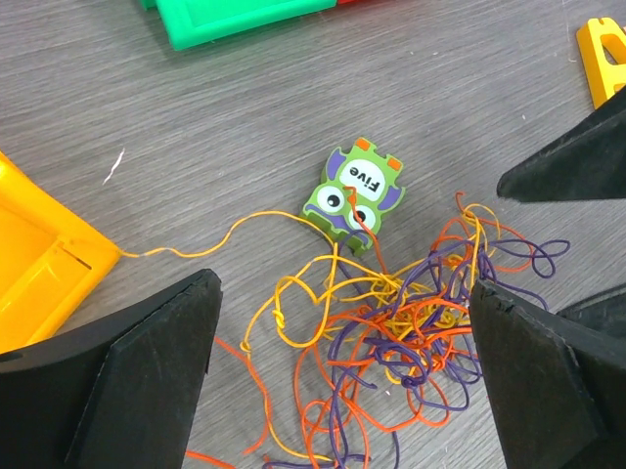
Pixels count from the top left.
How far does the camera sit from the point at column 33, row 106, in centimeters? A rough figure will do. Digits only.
27

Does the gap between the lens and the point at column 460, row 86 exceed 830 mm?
No

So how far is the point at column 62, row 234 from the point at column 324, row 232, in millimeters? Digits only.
140

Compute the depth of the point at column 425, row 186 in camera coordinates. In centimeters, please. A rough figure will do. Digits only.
30

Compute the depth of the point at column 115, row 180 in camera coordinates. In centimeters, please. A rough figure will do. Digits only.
26

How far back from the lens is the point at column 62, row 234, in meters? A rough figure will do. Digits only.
0.20

